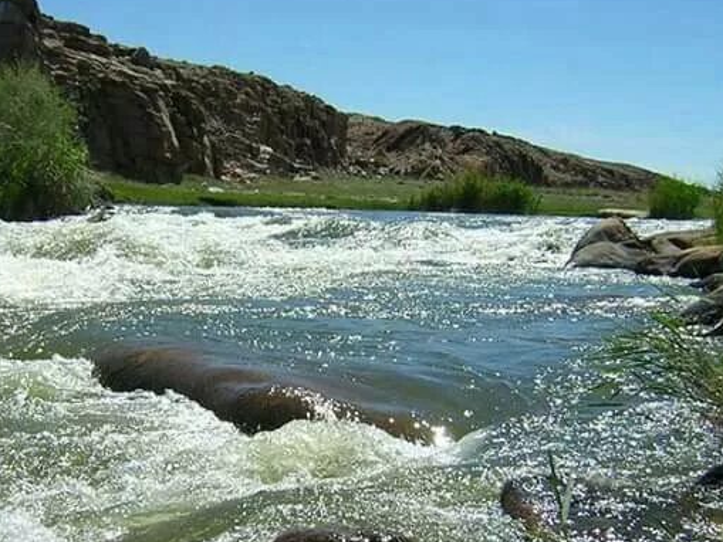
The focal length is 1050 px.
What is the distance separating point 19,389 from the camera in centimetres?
895

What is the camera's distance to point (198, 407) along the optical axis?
8.23 meters

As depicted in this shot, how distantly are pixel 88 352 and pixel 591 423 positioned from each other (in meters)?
5.21

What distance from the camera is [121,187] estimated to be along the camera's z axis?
46211 mm

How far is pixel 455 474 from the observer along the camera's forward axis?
667 cm

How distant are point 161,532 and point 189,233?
56.7 feet

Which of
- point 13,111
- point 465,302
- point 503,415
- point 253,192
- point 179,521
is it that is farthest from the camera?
point 253,192

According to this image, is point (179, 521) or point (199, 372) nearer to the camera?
point (179, 521)

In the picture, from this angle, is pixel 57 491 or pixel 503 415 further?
pixel 503 415

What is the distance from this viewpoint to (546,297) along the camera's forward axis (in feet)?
52.0

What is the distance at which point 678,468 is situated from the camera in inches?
260

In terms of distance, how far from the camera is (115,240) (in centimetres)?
1938

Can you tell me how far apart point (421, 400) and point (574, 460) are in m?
1.87

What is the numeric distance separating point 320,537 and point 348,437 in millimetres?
2399

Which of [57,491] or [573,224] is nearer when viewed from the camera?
[57,491]

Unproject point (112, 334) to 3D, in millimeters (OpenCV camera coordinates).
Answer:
(-2702, 686, 11464)

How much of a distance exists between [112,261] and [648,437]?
12.6 m

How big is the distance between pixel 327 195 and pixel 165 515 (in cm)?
5005

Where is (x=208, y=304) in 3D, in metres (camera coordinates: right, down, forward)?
(-2.09, 0.45, 14.31)

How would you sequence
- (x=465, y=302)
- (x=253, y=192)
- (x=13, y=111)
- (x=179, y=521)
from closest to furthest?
(x=179, y=521)
(x=465, y=302)
(x=13, y=111)
(x=253, y=192)

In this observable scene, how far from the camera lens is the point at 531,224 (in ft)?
96.9

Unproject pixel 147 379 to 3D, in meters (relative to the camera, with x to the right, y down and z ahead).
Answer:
(-1.86, 0.94, 9.14)

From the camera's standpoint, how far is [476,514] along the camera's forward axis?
5.83 m
